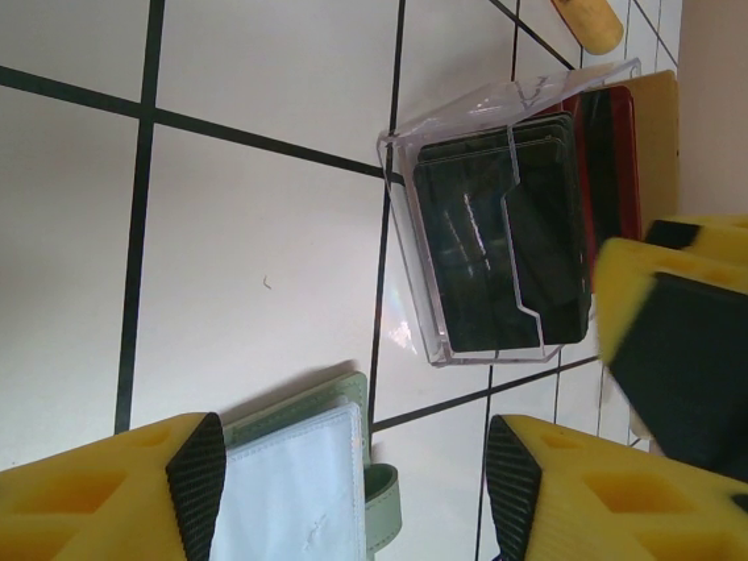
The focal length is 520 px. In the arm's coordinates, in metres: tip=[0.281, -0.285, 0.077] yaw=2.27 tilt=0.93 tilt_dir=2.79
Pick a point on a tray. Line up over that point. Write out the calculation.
Tray: at (489, 245)
Spot straight below the gripper: (160, 367)
Offset right in the picture ≈ 0.125 m
Offset up in the picture ≈ 0.029 m
Picture right, in the arm's axes = (cos(yaw), sin(yaw)) = (cos(2.27), sin(2.27)) = (-0.644, 0.765)
Picture up, in the arm's axes = (-sin(yaw), cos(yaw)) = (-0.765, -0.644)
Move = offset right × picture right + offset up × picture up = 0.125 × (-0.644, 0.765) + 0.029 × (-0.765, -0.644) = (-0.103, 0.077) m
Goal = tip + move = (0.281, -0.285) + (-0.103, 0.077) = (0.178, -0.208) m
Length of the move = √((-0.103)² + 0.077²) = 0.129 m
Already lined up (within 0.02 m)? 0.129 ≥ 0.02, so no
